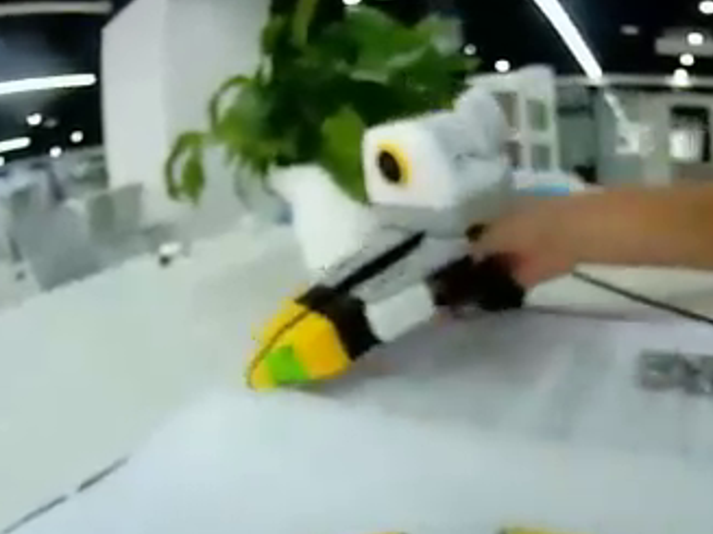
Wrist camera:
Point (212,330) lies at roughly 15.9 in from the camera.
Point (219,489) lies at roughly 7.0 in from the camera.
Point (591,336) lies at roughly 10.7 in from the camera.
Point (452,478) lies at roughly 6.5 in from the camera.
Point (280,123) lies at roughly 19.2 in from the camera.
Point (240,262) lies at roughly 28.8 in from the camera.
